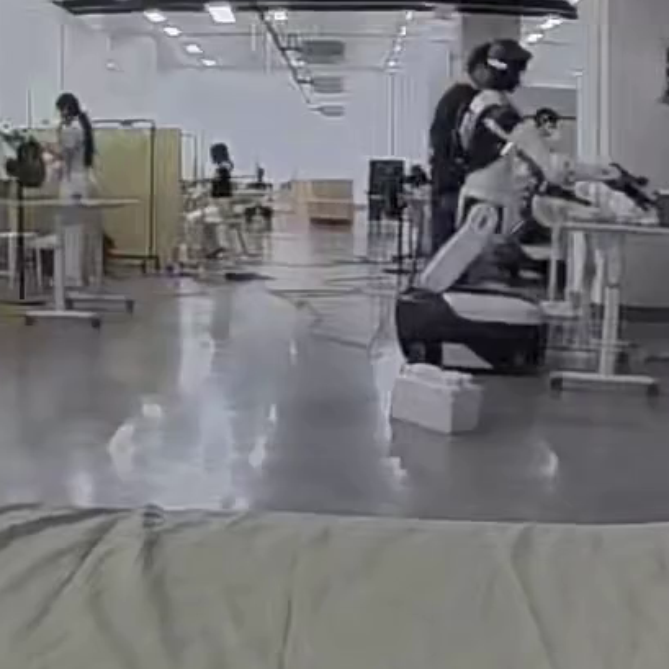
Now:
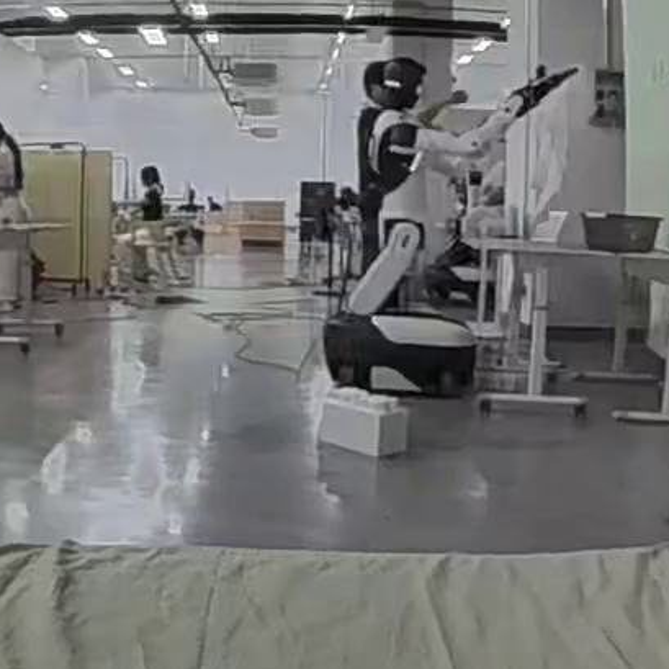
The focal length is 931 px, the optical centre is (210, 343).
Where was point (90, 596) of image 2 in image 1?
[176, 558]
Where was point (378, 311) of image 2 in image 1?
[451, 288]
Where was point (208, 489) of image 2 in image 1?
[276, 464]
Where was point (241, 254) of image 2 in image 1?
[310, 231]
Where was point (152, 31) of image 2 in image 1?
[220, 9]
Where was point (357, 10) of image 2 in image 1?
out of view
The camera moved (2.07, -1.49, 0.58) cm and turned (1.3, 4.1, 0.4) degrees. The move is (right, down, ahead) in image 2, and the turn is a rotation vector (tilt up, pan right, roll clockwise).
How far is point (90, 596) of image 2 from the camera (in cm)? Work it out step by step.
Match in image 1: (176, 558)
Lens distortion: too large to triangulate
Estimated depth ≈ 89.4 cm
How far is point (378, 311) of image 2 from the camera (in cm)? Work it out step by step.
Match in image 1: (451, 288)
Lens distortion: small
Without the rotation = (451, 288) rotated by (-1.3, -4.1, -0.4) degrees = (381, 308)
Parallax in x = 381 − 378 = 3 px, too small to triangulate
Estimated depth ≈ 427.4 cm
